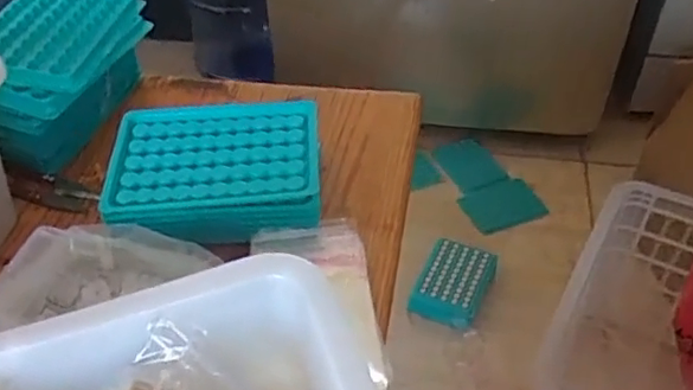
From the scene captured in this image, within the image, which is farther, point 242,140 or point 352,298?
point 242,140

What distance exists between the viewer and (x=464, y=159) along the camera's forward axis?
1.252 m

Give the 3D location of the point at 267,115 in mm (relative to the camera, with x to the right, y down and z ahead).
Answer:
(-53, -53, 458)

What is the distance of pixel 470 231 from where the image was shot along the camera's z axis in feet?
3.793

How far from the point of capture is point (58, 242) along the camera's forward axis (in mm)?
369

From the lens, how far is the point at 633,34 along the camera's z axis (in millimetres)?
1140

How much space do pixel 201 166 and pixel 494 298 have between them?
701 millimetres

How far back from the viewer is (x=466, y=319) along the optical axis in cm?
99.8

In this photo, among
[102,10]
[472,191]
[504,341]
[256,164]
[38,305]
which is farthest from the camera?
[472,191]

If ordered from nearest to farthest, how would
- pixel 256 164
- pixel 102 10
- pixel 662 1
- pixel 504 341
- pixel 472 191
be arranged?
1. pixel 256 164
2. pixel 102 10
3. pixel 504 341
4. pixel 662 1
5. pixel 472 191

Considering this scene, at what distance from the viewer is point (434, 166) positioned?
1.251 metres

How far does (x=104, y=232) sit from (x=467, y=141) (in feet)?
3.121

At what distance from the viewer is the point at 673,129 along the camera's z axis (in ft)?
3.163

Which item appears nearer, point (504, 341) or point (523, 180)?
point (504, 341)

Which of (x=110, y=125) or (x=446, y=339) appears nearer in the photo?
(x=110, y=125)

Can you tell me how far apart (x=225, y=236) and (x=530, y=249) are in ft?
2.557

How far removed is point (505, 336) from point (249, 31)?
0.764 meters

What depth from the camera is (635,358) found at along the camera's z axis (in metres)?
0.932

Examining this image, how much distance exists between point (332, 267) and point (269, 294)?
11.4cm

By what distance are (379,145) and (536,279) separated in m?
0.646

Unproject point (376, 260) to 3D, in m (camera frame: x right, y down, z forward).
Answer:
(0.018, 0.040, 0.419)

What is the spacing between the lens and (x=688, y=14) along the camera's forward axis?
44.04 inches

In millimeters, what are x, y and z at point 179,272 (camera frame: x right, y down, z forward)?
(-96, 44, 388)
